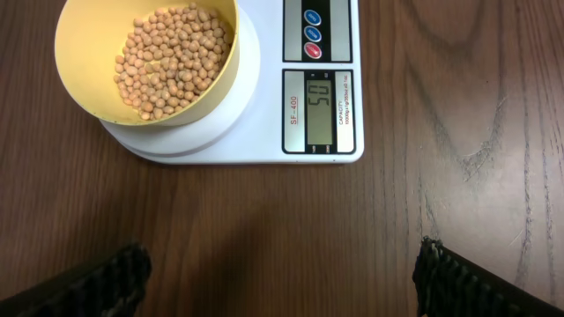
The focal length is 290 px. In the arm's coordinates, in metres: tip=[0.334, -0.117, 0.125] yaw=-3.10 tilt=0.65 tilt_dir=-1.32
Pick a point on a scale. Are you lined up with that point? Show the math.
Scale: pixel (264, 114)
Going straight down, the gripper lands at: (307, 233)
Error right in the picture ≈ -0.030 m
Error up in the picture ≈ 0.087 m
Picture right, in the arm's axes = (cos(yaw), sin(yaw)) = (cos(-3.10), sin(-3.10)) = (-0.999, -0.042)
Picture up, in the arm's axes = (-sin(yaw), cos(yaw)) = (0.042, -0.999)
Move = error right × picture right + error up × picture up = -0.030 × (-0.999, -0.042) + 0.087 × (0.042, -0.999) = (0.034, -0.086) m
Goal = tip + move = (0.334, -0.117) + (0.034, -0.086) = (0.368, -0.203) m
Length of the move = √(0.034² + (-0.086)²) = 0.092 m
Lined up (within 0.02 m)? 0.092 ≥ 0.02, so no
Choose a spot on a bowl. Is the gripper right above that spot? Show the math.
Bowl: pixel (84, 62)
Going straight down, the gripper lands at: (307, 233)
Error right in the picture ≈ -0.144 m
Error up in the picture ≈ 0.113 m
Picture right, in the arm's axes = (cos(yaw), sin(yaw)) = (cos(-3.10), sin(-3.10)) = (-0.999, -0.042)
Picture up, in the arm's axes = (-sin(yaw), cos(yaw)) = (0.042, -0.999)
Move = error right × picture right + error up × picture up = -0.144 × (-0.999, -0.042) + 0.113 × (0.042, -0.999) = (0.149, -0.107) m
Goal = tip + move = (0.334, -0.117) + (0.149, -0.107) = (0.483, -0.224) m
Length of the move = √(0.149² + (-0.107)²) = 0.183 m
Lined up (within 0.02 m)? 0.183 ≥ 0.02, so no
